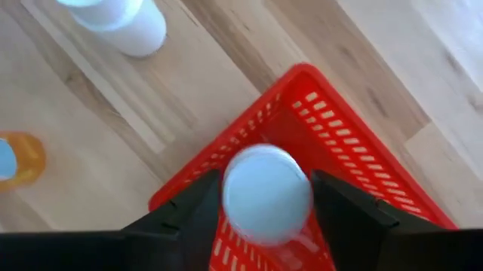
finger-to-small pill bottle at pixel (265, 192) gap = 0.012 m
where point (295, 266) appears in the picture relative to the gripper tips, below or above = below
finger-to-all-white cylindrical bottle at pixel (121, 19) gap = 0.110 m
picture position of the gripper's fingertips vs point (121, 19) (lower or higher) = lower
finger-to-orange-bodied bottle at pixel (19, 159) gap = 0.164 m
